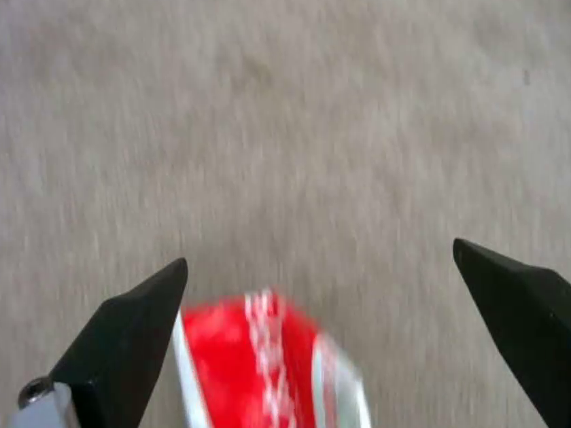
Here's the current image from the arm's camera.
### How far away does point (519, 221) sit from the point where this was shot?
27 cm.

### How far does the camera sit from the packet at (261, 380)?
16 cm.

### i need the depth for point (372, 240)
23 cm.

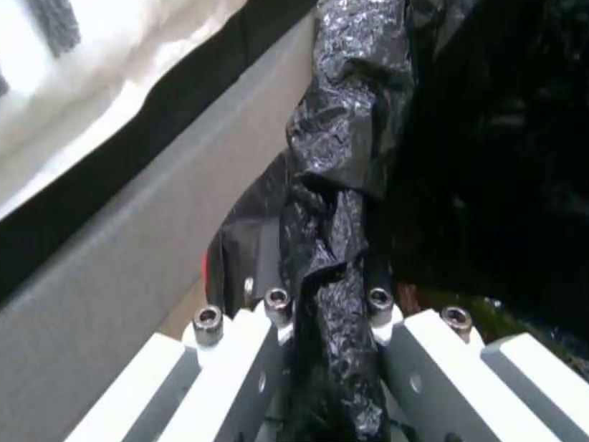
### How far away does the black bin liner at (340, 165) sit from the point where this was shot?
11 cm.

### How far does the camera sit from point (84, 324)?
38 cm.

### i need the depth for point (102, 362)
42 cm.

